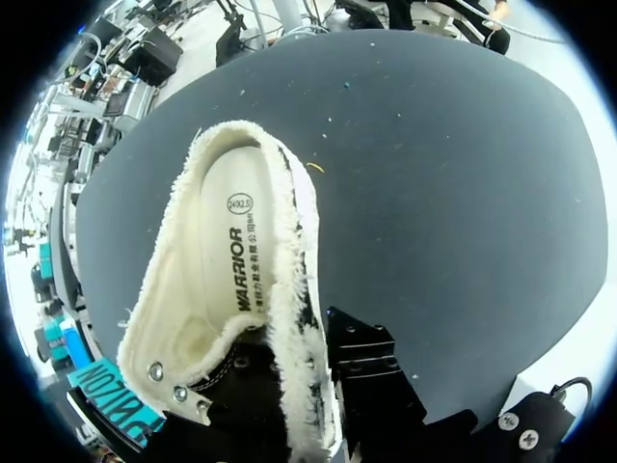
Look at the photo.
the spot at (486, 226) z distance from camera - 10.9 cm
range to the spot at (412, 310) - 12.0 cm
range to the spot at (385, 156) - 12.0 cm
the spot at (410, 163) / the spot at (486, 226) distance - 7.5 cm
